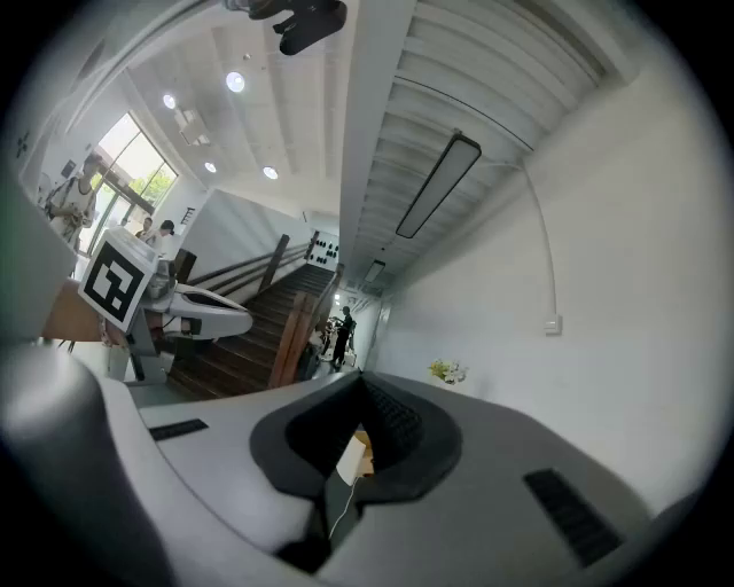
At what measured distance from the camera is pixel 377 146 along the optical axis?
129.2 cm

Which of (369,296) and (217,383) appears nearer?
(217,383)

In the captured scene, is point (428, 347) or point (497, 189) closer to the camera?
point (497, 189)

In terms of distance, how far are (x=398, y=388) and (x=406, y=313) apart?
2777 mm

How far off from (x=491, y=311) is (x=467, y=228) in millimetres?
1025

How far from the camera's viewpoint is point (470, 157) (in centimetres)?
83.0

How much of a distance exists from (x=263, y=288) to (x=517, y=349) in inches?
151.78

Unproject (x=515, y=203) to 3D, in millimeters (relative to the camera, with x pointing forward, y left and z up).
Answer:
(1001, -1155, 645)

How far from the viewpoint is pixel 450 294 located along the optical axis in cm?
167.8

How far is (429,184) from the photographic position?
114.6cm

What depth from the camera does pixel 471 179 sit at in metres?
1.319

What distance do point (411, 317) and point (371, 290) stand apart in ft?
8.788

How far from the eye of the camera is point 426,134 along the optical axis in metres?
1.078

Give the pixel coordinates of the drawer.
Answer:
(358,451)

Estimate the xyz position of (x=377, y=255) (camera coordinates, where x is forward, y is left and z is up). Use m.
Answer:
(3.402, -0.265, 0.649)

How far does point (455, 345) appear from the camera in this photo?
52.38 inches

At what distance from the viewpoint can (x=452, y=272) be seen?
1753 millimetres

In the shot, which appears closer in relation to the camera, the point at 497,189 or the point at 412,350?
the point at 497,189
